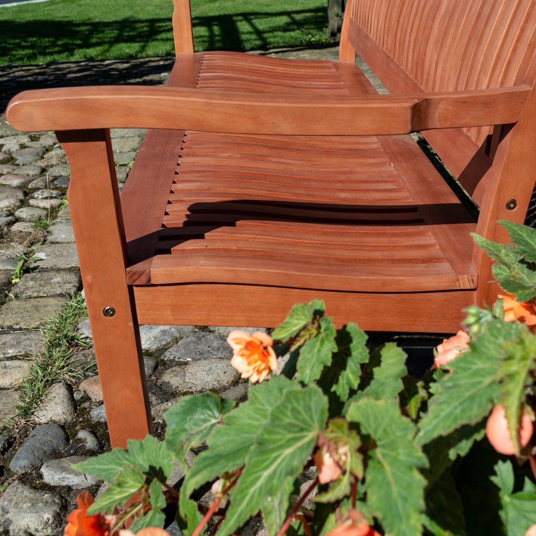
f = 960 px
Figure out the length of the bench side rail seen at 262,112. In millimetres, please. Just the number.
596
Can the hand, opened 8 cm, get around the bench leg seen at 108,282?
yes
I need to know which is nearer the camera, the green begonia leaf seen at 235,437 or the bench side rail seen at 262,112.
green begonia leaf
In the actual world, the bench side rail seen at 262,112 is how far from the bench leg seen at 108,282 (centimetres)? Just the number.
28.9
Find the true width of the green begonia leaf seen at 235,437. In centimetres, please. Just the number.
7.8
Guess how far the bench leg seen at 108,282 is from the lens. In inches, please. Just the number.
47.2
